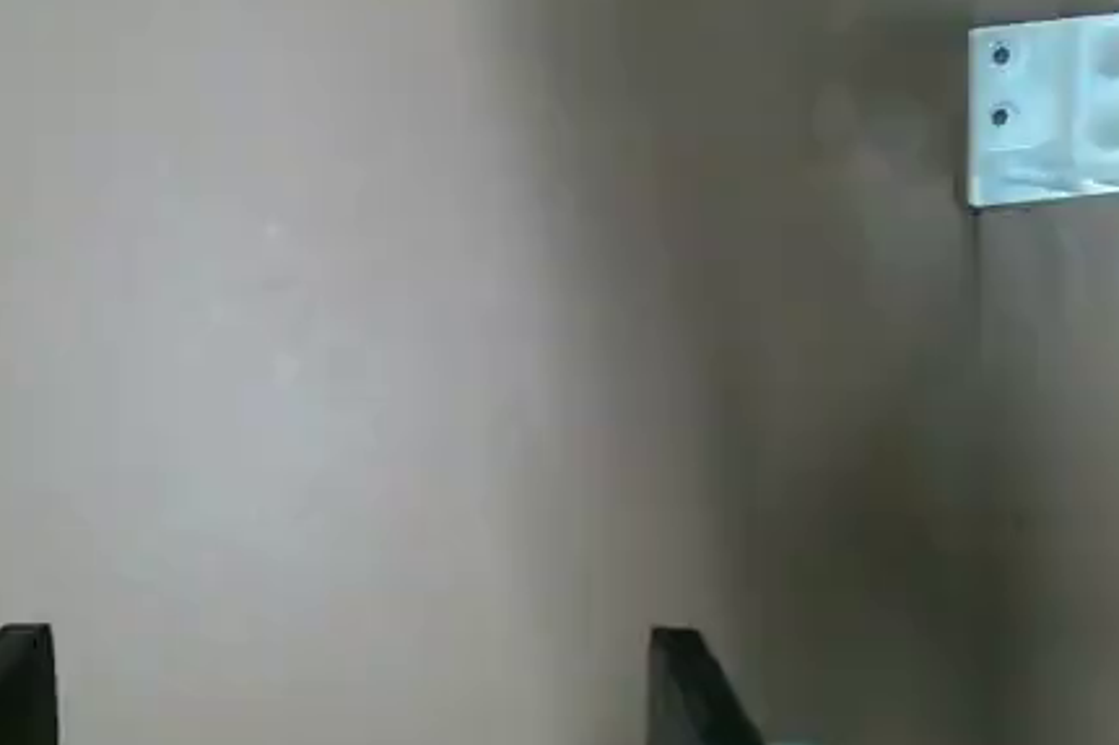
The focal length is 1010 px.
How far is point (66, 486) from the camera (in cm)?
61.5
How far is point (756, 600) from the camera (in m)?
0.63
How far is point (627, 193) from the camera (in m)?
0.57
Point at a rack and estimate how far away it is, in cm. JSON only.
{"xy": [1109, 107], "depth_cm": 54.4}
